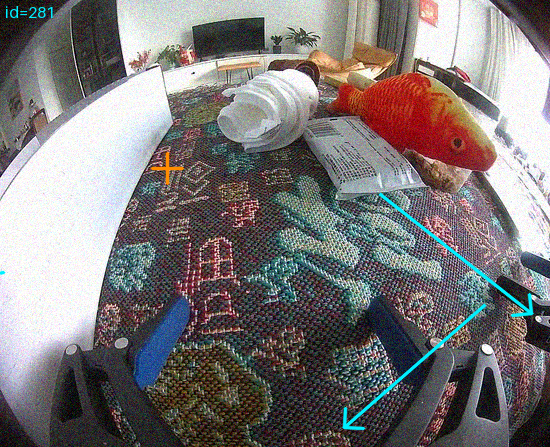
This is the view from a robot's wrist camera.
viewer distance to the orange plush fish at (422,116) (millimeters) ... 126
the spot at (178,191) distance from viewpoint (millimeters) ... 172
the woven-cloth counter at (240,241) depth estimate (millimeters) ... 142
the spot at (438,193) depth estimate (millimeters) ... 180
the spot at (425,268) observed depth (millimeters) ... 128
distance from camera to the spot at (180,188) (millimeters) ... 174
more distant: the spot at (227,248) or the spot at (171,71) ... spot at (171,71)
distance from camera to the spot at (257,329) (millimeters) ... 108
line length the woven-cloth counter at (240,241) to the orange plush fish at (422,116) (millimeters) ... 181
